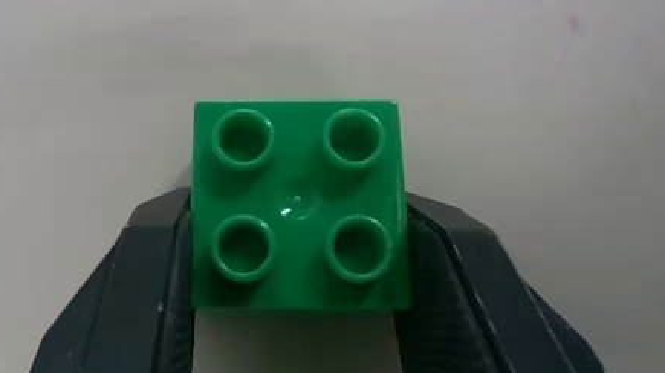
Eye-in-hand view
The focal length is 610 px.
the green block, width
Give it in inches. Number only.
1.2
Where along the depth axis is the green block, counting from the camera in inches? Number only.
3.5
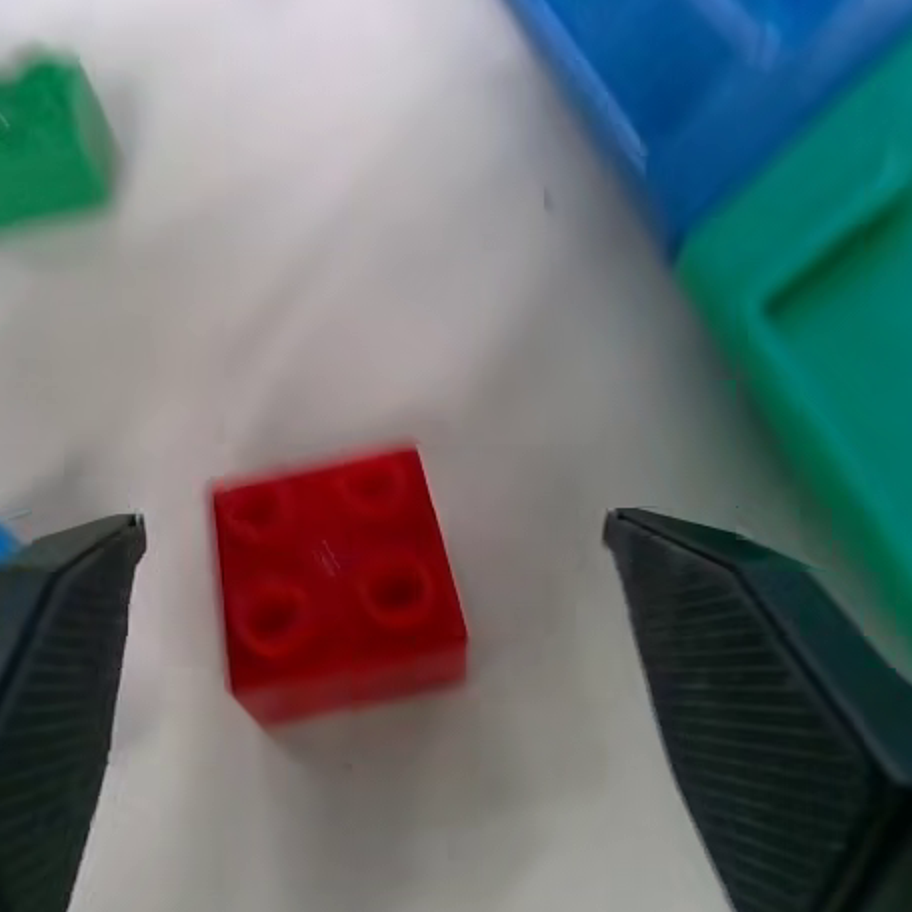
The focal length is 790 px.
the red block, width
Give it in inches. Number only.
1.2
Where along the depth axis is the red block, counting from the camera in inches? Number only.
4.3
